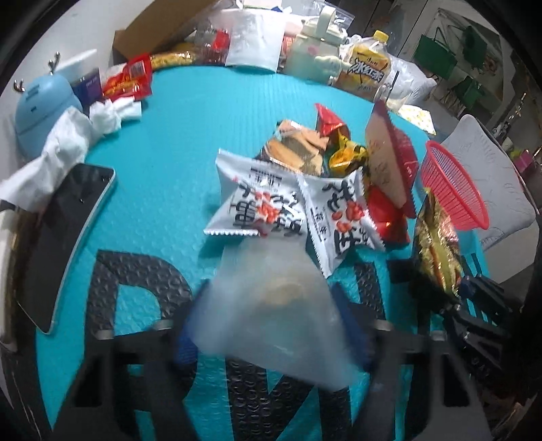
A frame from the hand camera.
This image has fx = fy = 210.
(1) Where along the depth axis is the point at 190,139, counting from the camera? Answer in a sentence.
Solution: The camera is 18.3 centimetres from the point at 190,139.
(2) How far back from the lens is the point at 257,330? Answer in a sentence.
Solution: It's about 10.4 centimetres away.
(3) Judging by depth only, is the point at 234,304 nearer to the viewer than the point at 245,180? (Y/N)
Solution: Y
